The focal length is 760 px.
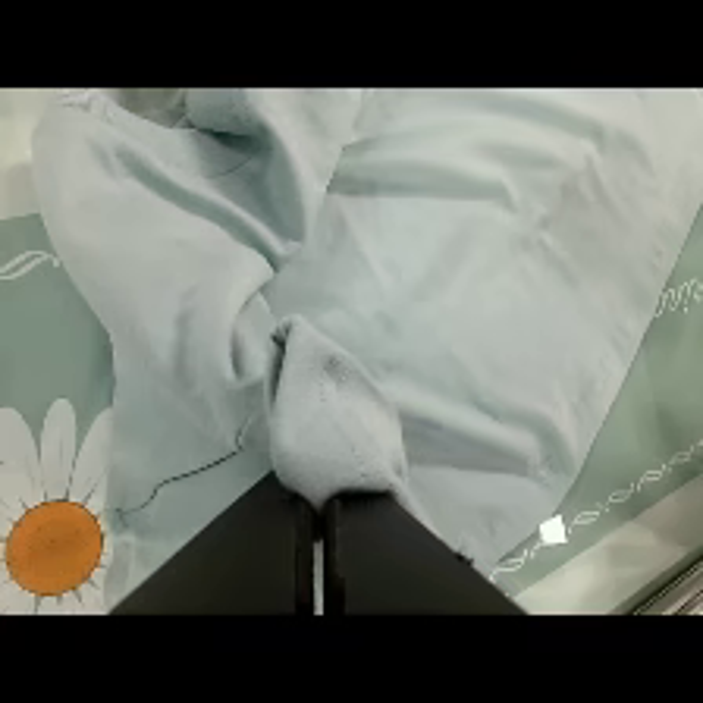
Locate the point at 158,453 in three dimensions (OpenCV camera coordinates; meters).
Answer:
(-0.071, 0.038, 0.316)

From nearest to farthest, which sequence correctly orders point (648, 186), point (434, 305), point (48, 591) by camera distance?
point (48, 591)
point (434, 305)
point (648, 186)

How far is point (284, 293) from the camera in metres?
0.367

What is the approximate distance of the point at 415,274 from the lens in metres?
0.407

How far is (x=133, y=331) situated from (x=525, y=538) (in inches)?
10.32

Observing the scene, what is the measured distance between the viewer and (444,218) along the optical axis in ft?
1.384

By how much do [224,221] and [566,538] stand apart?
0.280 metres

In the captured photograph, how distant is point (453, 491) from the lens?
414 millimetres

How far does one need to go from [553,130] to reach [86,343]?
32.3 centimetres

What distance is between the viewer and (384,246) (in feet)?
1.306

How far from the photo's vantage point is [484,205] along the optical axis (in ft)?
1.441

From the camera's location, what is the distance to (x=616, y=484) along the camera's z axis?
484 millimetres

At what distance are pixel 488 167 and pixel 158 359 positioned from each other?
0.787ft

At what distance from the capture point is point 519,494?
438mm

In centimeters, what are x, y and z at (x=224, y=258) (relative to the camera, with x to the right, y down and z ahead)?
(-4.5, -4.6, 33.1)

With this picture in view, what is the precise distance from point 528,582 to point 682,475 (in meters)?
0.164

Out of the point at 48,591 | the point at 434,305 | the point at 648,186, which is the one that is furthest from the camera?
the point at 648,186

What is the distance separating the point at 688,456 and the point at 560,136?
241 mm

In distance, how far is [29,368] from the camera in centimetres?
30.1

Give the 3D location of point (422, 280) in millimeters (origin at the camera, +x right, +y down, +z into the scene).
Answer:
(51, -45, 409)

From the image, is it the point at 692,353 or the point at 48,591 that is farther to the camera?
the point at 692,353

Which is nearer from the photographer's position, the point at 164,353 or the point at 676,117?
the point at 164,353

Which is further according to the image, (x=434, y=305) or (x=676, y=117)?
(x=676, y=117)
